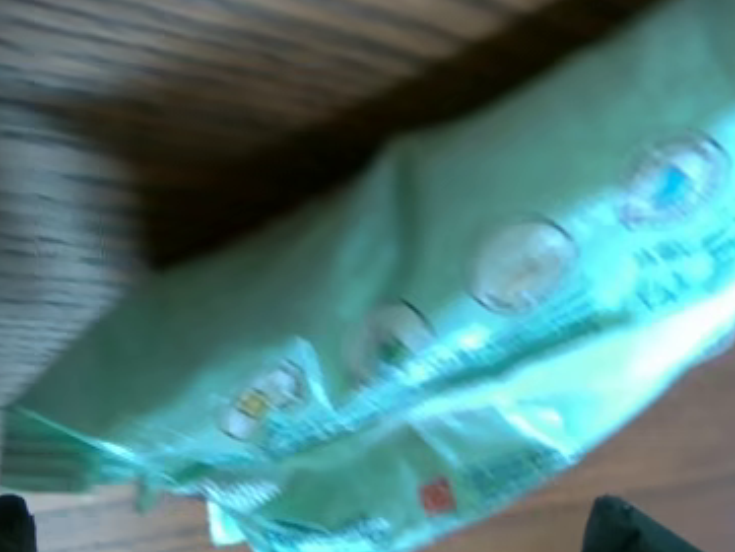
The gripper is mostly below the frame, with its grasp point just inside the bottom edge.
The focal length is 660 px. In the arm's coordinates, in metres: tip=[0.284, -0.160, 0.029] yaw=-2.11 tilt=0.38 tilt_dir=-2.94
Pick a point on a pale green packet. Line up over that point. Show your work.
Pale green packet: pixel (350, 380)
Where the gripper would land: (281, 503)
Error right in the image ≈ 0.009 m
Error up in the image ≈ 0.026 m
Image right, in the arm's axes = (cos(yaw), sin(yaw)) = (cos(-2.11), sin(-2.11)) = (-0.513, -0.858)
Image up, in the arm's axes = (-sin(yaw), cos(yaw)) = (0.858, -0.513)
Move = error right × image right + error up × image up = 0.009 × (-0.513, -0.858) + 0.026 × (0.858, -0.513) = (0.018, -0.021) m
New position = tip + move = (0.284, -0.160) + (0.018, -0.021) = (0.302, -0.181) m
Distance to move = √(0.018² + (-0.021)²) = 0.028 m
Already lined up (within 0.02 m)? 0.028 ≥ 0.02, so no
